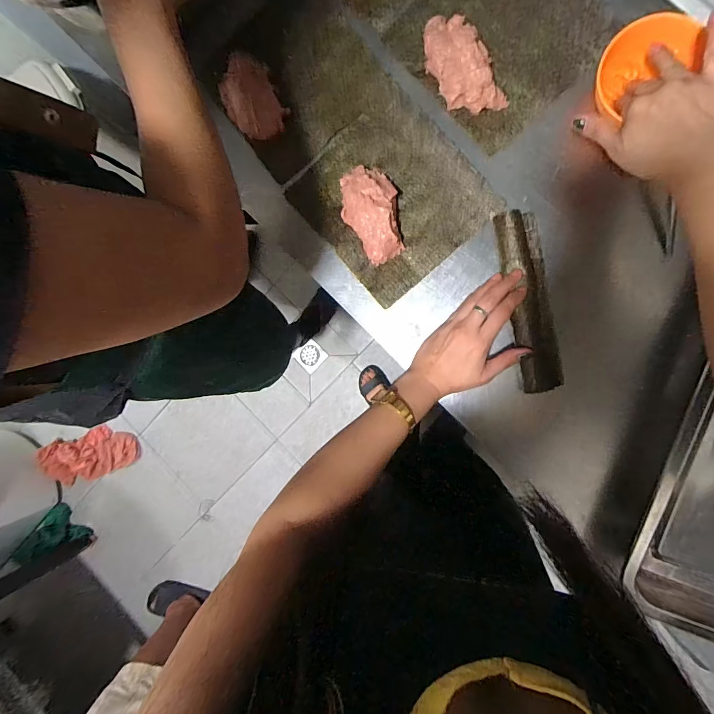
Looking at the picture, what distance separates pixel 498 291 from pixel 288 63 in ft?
1.29

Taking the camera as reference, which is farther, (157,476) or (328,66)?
(157,476)

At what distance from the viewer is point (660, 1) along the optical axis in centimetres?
41.2

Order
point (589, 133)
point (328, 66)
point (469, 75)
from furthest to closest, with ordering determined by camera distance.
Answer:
point (328, 66) → point (469, 75) → point (589, 133)

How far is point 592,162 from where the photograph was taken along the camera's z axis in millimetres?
435

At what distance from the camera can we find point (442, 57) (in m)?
0.42

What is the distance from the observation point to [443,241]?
1.515 feet

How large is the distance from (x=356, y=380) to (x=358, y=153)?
94.2cm

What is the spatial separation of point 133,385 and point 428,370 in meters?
0.37

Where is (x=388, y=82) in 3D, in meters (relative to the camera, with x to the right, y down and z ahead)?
(0.039, -0.336, 0.461)

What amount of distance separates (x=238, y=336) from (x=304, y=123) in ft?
1.17

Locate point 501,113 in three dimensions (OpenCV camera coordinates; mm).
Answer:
(169, -284, 439)

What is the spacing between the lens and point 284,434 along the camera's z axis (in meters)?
1.43

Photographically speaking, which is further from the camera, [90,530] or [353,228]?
[90,530]

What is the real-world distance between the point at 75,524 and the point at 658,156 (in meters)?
2.05

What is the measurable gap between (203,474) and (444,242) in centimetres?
138.8

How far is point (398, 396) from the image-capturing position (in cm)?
41.8

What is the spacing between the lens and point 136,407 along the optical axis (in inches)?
56.37

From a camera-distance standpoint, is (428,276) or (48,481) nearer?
(428,276)

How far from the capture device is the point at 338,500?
0.33 meters

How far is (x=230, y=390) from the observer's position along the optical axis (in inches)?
27.69

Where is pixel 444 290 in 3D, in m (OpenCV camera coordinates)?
(0.108, -0.082, 0.464)

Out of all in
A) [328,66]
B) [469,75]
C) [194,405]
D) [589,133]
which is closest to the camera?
[589,133]
